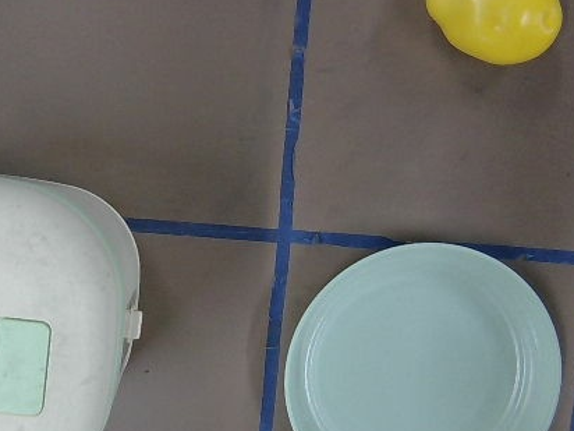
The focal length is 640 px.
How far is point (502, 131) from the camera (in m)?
0.469
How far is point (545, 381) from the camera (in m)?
0.476
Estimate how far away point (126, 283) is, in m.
0.361
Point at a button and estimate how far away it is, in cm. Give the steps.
Pixel: (21, 341)
Edge pixels: (14, 412), (23, 319)
Span in the image = sqrt((23 - 14)^2 + (412 - 319)^2) = 93 px
Actual span ≈ 4.4 cm
Distance = focal length * actual span / span in the image = 640 * 4.4 / 93 = 30.3 cm
